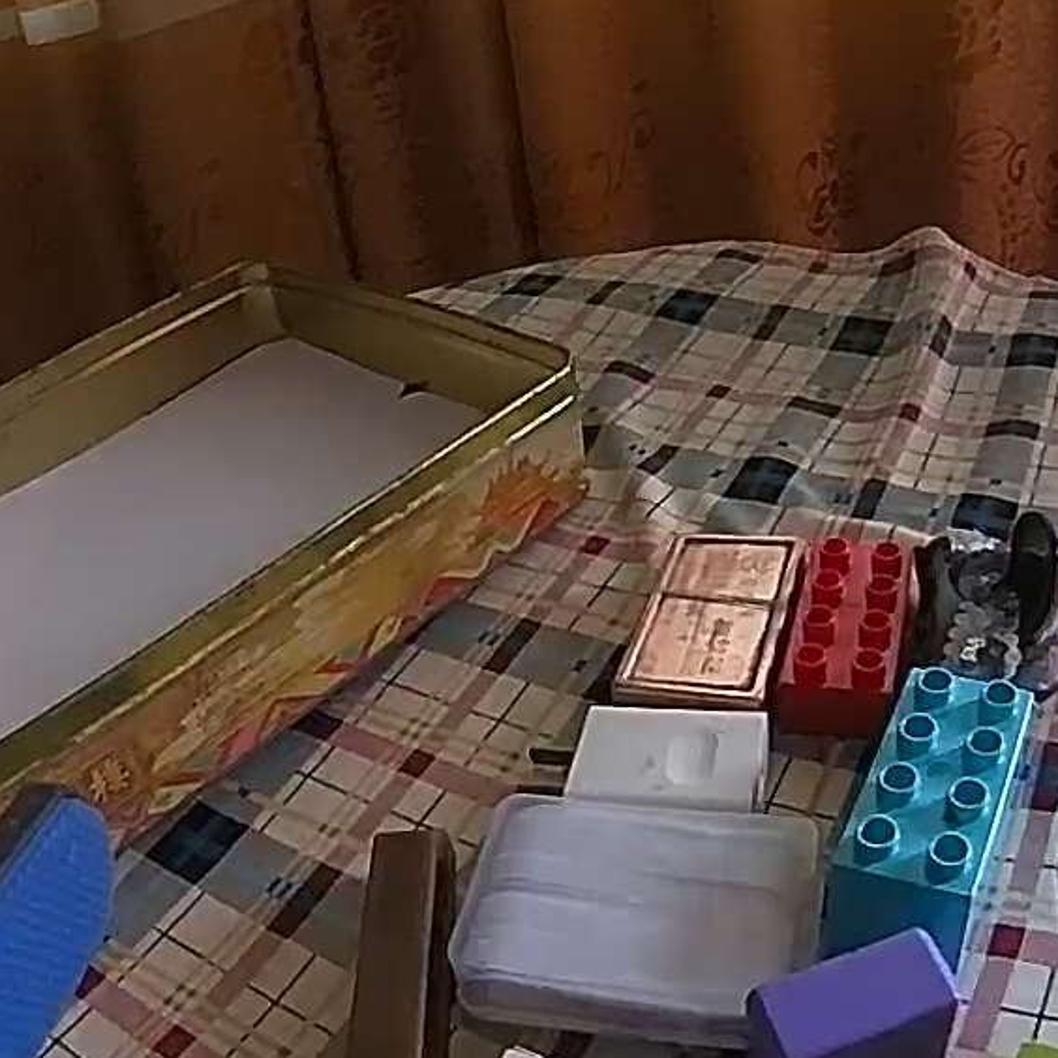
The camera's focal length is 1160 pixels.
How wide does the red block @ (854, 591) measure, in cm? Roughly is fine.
~3cm

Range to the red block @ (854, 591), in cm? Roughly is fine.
~32cm

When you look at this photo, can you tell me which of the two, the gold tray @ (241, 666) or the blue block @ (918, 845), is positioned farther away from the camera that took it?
The gold tray

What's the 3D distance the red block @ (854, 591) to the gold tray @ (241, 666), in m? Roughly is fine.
~0.17m

